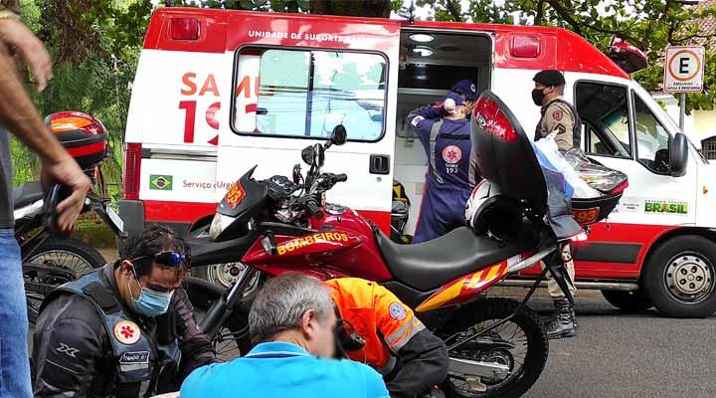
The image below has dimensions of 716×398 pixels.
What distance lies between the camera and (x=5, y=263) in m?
2.17

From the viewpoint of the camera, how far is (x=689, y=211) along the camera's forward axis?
816 cm

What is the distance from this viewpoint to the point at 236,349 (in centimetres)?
478

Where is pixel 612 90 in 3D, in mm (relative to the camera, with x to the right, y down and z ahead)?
(2099, -900, 8156)

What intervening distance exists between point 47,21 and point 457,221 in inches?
375

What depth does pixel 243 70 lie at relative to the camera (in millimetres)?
7688

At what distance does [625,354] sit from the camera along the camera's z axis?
6.69 meters

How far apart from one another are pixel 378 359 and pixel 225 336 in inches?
39.3

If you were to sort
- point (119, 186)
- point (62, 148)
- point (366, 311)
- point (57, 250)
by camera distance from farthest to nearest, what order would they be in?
point (119, 186), point (57, 250), point (366, 311), point (62, 148)

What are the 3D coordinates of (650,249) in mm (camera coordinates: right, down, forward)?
(2440, 418, 8227)

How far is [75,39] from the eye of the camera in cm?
1357

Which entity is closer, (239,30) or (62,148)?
(62,148)

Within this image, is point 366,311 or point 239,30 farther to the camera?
point 239,30

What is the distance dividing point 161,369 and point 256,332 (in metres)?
1.30

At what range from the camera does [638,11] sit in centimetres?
1413

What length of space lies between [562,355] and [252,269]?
2.84 meters

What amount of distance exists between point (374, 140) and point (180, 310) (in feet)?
13.5

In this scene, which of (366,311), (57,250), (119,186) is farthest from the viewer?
(119,186)

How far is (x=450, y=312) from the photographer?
480cm

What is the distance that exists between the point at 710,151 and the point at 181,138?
77.6ft

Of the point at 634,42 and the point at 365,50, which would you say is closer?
the point at 365,50

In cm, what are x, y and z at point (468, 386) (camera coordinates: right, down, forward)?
(55, 92, 486)

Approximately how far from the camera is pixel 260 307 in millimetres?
2344
